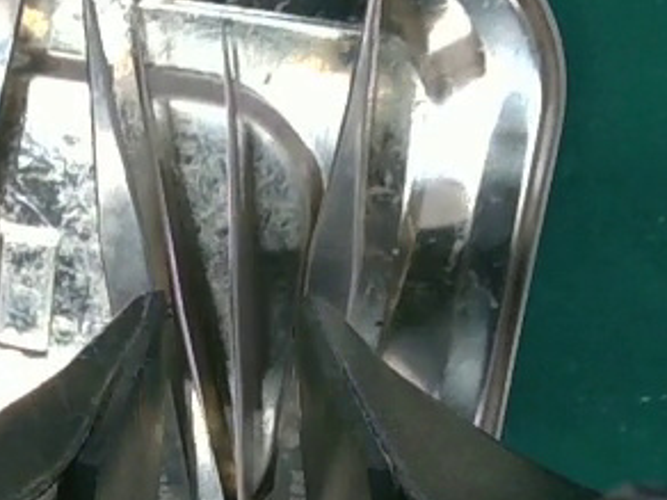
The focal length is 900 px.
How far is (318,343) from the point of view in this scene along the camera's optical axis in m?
0.123

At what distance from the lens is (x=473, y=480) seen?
0.253ft

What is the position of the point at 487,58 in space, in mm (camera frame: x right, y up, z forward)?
(26, 33, 158)

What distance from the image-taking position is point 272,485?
17.7 centimetres

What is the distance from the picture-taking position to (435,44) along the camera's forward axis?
160 mm

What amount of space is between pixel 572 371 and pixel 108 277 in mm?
89

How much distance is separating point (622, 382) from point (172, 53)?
103 millimetres

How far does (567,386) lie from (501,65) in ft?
0.199

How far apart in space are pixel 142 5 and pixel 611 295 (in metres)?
0.101

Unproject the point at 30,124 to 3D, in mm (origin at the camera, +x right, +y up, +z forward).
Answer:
(-59, 24, 169)

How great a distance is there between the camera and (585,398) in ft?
0.566

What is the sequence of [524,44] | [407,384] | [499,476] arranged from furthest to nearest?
[524,44]
[407,384]
[499,476]

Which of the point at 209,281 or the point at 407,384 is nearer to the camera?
the point at 407,384

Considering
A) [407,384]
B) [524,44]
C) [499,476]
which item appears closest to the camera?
[499,476]

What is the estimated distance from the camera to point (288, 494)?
178mm

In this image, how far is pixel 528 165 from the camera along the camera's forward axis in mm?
161

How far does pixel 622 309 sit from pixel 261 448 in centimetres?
7.2

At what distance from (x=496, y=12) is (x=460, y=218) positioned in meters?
0.036

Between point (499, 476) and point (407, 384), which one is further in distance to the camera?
point (407, 384)

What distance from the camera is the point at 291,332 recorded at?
0.170m

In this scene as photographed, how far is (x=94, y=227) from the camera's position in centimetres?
17.2

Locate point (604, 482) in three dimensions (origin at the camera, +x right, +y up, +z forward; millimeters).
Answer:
(50, -43, 176)
